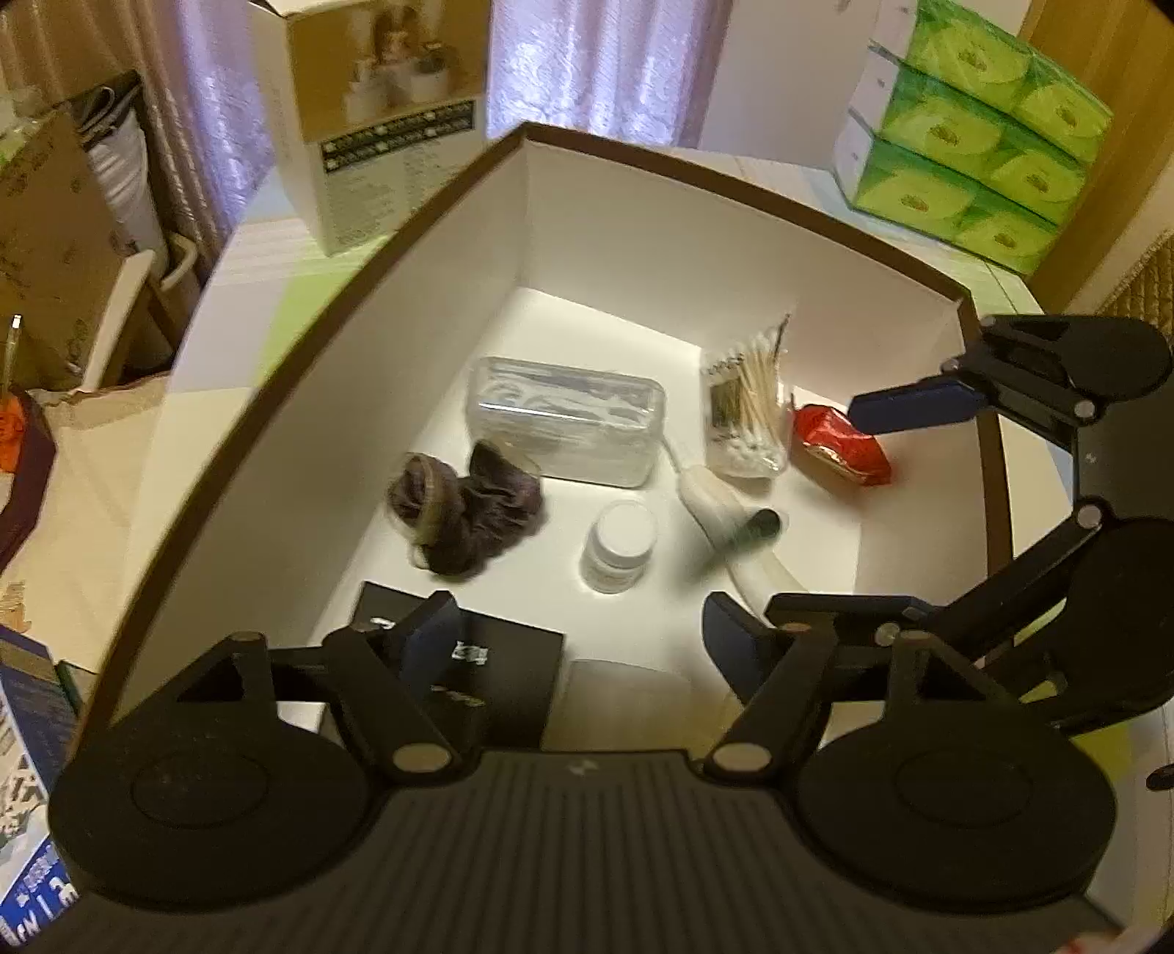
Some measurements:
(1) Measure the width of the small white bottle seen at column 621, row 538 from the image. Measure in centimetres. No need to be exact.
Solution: 3 centimetres or so.
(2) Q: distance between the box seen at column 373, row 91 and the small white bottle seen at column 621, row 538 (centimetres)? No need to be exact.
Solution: The distance is about 29 centimetres.
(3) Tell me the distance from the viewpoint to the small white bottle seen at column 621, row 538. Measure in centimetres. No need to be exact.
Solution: It's about 21 centimetres away.
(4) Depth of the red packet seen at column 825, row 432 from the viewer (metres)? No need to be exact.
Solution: Estimated at 0.26 metres.
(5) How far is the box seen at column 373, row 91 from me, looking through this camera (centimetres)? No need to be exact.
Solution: 25 centimetres.
